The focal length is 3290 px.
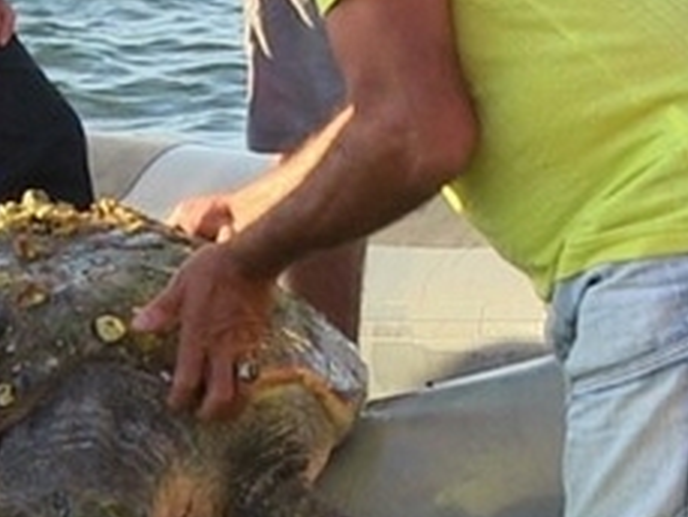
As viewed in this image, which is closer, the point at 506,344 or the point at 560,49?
the point at 560,49

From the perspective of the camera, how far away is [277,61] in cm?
555

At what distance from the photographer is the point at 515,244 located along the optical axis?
4.12 meters

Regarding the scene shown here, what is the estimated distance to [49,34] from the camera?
34.9 feet

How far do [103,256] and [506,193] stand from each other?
3.35ft

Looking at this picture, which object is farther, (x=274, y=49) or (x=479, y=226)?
(x=274, y=49)

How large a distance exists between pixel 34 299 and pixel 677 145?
47.1 inches

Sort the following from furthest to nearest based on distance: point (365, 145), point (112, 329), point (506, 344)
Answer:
point (506, 344), point (112, 329), point (365, 145)

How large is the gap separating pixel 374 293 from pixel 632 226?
2.14 metres

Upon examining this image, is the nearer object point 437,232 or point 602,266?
point 602,266

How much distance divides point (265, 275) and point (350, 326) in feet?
4.71

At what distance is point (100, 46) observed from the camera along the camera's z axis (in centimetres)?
1060

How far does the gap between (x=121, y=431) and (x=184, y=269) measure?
0.44 metres

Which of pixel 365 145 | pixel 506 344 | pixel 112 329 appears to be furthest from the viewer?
pixel 506 344

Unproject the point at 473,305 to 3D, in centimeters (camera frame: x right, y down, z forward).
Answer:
(23, 8, 600)

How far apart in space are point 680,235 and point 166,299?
71cm

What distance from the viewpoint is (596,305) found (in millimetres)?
4025

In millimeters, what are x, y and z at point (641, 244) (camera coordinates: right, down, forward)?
(358, -16, 3982)

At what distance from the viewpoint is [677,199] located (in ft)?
13.0

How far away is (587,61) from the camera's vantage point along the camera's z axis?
3.97 meters

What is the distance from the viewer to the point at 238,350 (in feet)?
14.5

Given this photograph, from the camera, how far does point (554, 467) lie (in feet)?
15.4

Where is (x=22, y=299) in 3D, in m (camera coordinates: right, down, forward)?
(-0.47, 0.06, 4.79)
